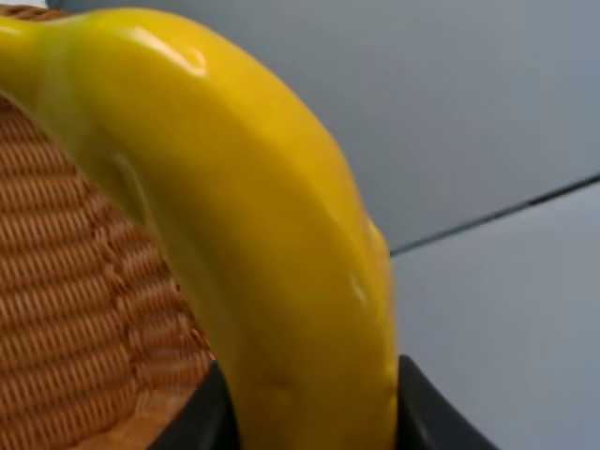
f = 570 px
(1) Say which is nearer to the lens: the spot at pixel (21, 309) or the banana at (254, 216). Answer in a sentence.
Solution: In the depth comparison of the spot at pixel (21, 309) and the banana at (254, 216), the closer one is the banana at (254, 216).
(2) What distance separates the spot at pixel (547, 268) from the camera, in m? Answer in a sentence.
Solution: The depth of the spot at pixel (547, 268) is 0.606 m.
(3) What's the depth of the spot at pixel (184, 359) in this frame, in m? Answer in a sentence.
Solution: The range from the camera to the spot at pixel (184, 359) is 0.401 m.
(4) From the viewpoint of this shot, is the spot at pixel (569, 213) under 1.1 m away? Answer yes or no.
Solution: Yes.
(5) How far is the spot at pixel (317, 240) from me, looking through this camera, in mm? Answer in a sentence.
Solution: From the lens, the spot at pixel (317, 240) is about 78 mm away.
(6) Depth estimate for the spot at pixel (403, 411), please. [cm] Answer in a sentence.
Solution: The camera sees the spot at pixel (403, 411) at a depth of 10.1 cm.
